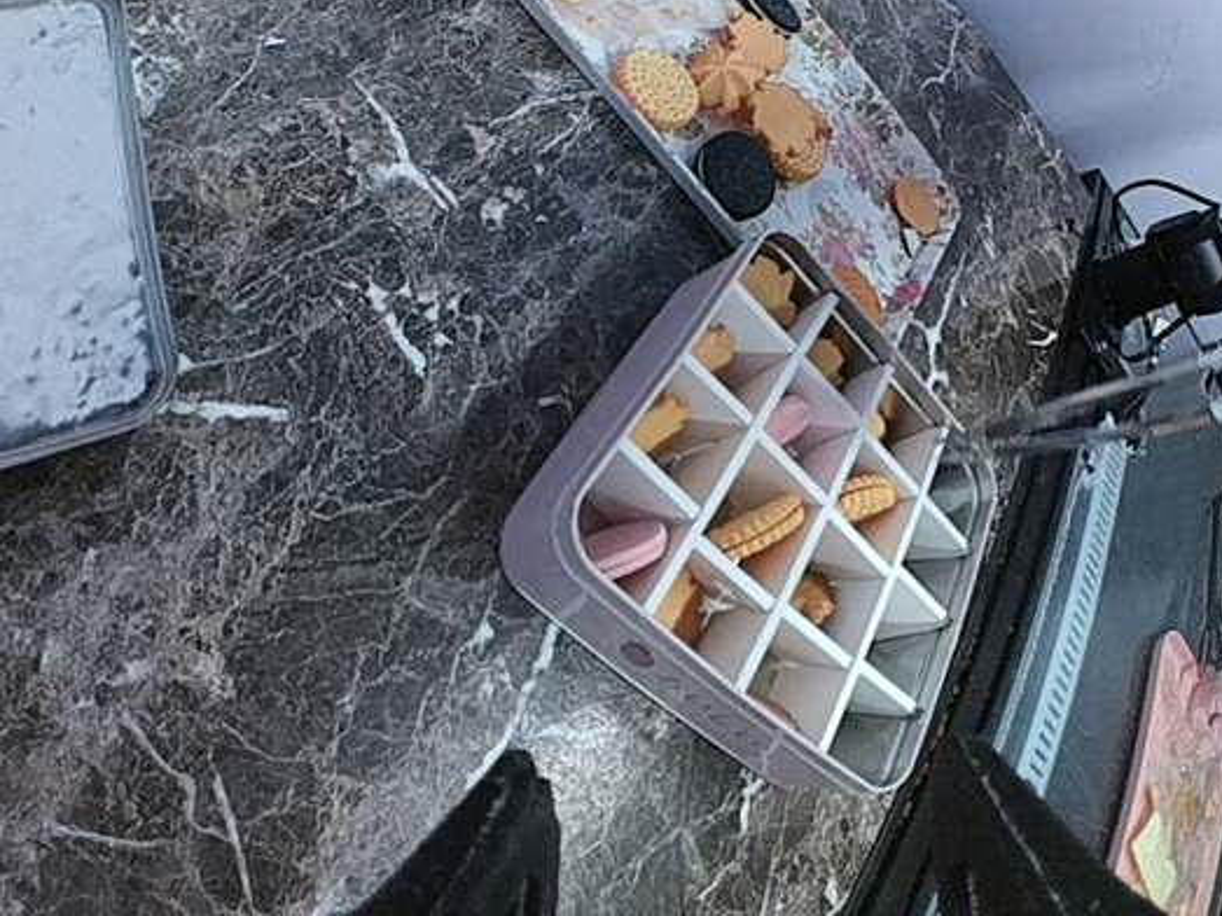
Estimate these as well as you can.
[request] Is the breadth of the orange cookie @ 650,80 smaller than 0.025 meters? (Y/N)
[reply] N
[request] Need depth of the orange cookie @ 650,80 from the camera.
[reply] 0.386 meters
[request] What's the distance to the flower-patterned tray @ 837,213 from the camera position?
[reply] 0.468 meters
